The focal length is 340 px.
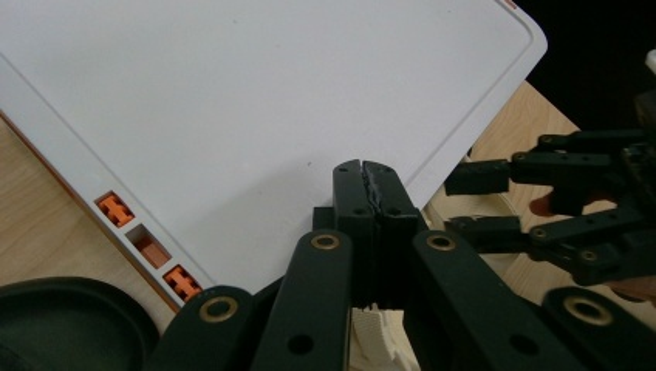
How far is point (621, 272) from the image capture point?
153mm

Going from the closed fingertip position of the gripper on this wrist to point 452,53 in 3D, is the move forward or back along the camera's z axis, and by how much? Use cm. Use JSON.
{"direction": "forward", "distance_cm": 5.5}

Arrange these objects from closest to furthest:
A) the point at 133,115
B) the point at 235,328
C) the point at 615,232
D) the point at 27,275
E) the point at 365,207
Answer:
the point at 235,328, the point at 365,207, the point at 133,115, the point at 615,232, the point at 27,275

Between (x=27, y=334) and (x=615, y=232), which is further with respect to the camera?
(x=27, y=334)

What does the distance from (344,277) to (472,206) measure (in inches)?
12.86

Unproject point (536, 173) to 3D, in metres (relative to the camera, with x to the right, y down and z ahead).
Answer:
(0.124, -0.007, 0.198)

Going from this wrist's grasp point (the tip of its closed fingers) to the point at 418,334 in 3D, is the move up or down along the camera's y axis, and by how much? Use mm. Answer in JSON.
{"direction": "down", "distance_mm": 31}

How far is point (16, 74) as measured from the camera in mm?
95

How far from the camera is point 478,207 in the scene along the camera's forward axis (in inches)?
13.97

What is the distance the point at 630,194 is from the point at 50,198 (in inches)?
13.93

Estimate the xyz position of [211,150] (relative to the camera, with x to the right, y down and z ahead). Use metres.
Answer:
(-0.037, -0.011, 0.106)

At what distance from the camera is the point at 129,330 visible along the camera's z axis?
0.201m

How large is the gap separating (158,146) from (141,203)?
1.9 cm

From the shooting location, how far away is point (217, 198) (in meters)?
0.100

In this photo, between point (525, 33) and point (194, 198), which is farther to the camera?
point (525, 33)

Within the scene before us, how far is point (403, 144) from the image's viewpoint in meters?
0.132

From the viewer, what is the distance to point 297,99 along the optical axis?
12.5 centimetres

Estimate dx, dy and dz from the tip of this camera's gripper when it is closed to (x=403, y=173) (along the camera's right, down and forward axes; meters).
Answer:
(0.018, -0.006, 0.014)

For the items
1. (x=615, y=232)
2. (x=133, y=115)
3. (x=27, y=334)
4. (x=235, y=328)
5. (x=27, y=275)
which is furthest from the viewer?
(x=27, y=275)

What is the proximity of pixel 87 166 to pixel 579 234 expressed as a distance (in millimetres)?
202

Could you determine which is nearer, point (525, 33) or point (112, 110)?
point (112, 110)

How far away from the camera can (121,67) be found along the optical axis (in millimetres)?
107

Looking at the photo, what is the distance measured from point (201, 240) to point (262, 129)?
43 millimetres

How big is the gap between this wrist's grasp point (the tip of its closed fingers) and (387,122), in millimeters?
38

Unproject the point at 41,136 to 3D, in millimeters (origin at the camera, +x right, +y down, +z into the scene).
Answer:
(-77, -13, 89)

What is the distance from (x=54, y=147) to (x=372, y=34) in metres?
0.127

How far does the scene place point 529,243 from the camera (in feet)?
0.588
